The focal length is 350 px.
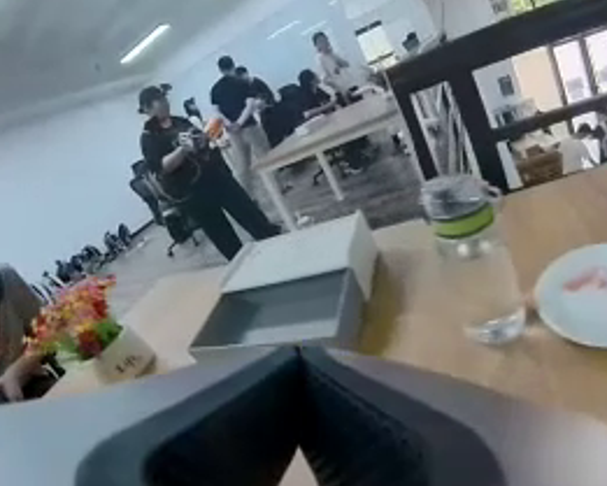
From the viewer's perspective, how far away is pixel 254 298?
1.915 ft

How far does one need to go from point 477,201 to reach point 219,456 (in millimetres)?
286

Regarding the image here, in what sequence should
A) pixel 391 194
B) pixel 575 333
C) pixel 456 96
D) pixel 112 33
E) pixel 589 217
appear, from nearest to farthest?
pixel 575 333, pixel 589 217, pixel 456 96, pixel 391 194, pixel 112 33

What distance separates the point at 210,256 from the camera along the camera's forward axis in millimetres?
3424

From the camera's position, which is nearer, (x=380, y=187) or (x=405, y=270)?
(x=405, y=270)

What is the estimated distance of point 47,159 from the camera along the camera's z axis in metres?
4.718

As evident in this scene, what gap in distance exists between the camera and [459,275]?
1.063 ft

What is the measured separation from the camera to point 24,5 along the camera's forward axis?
2.958 m

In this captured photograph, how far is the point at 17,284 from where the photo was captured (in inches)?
45.20

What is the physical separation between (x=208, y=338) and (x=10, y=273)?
3.733 ft

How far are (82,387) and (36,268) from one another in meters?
5.290

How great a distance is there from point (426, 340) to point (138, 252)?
17.189 ft

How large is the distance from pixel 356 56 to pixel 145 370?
520.5 centimetres

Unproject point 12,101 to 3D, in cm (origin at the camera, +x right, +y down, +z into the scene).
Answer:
(-430.1, -190.7, 398.2)

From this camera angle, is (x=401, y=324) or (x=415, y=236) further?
(x=415, y=236)

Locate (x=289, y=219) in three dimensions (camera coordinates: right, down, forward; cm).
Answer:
(-9.0, -14.8, 225.0)

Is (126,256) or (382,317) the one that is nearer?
(382,317)

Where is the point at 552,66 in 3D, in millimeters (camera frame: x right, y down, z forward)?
(5383, -3594, 5902)

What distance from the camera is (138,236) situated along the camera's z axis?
230.29 inches

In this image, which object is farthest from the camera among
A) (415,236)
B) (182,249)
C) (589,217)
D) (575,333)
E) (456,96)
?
(182,249)

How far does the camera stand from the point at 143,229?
238.53 inches

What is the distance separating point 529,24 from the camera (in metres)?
0.588

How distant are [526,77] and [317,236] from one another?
811.1 centimetres
